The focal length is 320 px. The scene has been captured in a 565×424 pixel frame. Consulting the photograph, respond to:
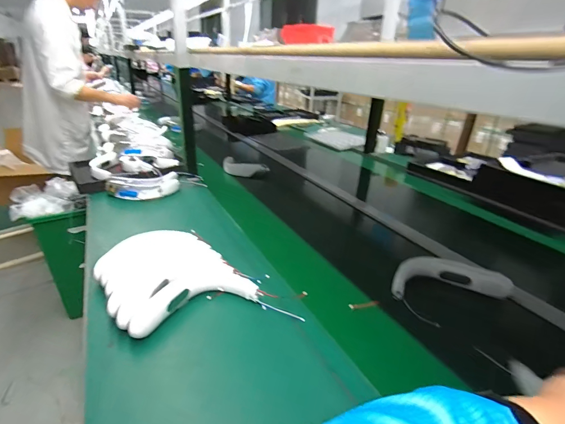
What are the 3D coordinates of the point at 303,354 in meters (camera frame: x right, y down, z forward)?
(0.034, 0.240, 0.552)

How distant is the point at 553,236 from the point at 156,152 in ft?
4.704

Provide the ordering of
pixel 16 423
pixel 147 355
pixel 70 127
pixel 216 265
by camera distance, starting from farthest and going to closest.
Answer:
pixel 70 127, pixel 16 423, pixel 216 265, pixel 147 355

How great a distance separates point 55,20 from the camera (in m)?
1.407

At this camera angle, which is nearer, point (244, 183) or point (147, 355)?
point (147, 355)

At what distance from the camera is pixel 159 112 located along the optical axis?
2.491 m

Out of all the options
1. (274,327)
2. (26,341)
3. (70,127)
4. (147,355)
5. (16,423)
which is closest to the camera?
(147,355)

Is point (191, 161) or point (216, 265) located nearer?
point (216, 265)

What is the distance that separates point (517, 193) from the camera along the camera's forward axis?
46.55 inches

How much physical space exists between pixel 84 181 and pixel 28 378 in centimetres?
86.3

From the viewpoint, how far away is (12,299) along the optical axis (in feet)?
5.333

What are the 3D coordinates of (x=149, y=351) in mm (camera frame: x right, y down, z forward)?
(-220, 229, 513)

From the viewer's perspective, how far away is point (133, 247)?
2.217 feet

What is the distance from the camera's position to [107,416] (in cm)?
41.2

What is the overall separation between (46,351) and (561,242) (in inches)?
78.82

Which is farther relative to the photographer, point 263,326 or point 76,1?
point 76,1

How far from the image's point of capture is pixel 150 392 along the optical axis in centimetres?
46.2

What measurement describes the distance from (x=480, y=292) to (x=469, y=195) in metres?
0.713

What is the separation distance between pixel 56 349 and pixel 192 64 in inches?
52.87

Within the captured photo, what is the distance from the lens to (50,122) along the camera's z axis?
158.8 cm

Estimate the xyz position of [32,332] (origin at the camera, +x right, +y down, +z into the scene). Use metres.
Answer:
(-1.166, 0.560, 1.408)

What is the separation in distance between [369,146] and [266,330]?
1.278 m

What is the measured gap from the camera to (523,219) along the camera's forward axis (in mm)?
1193
